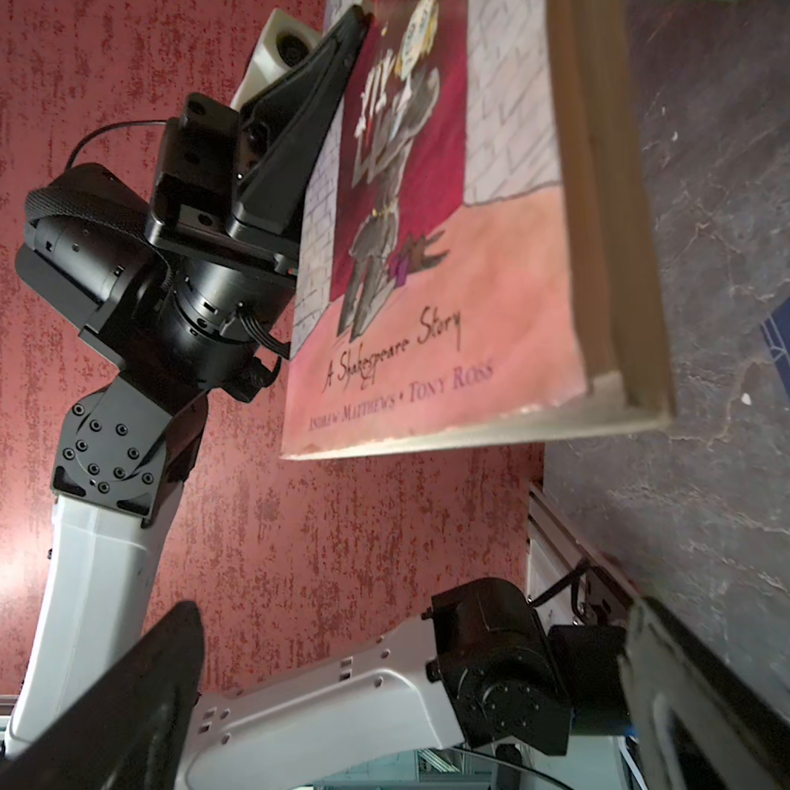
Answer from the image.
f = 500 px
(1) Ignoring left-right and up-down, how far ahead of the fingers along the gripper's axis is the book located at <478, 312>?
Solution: 2.1 centimeters.
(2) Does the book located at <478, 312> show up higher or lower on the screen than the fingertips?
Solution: Higher.
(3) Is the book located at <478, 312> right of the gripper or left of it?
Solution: Right.
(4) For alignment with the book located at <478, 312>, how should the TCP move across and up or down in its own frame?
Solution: Right by 1.2 centimeters / up by 5.3 centimeters.
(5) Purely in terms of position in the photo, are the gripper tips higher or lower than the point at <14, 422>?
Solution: Lower.
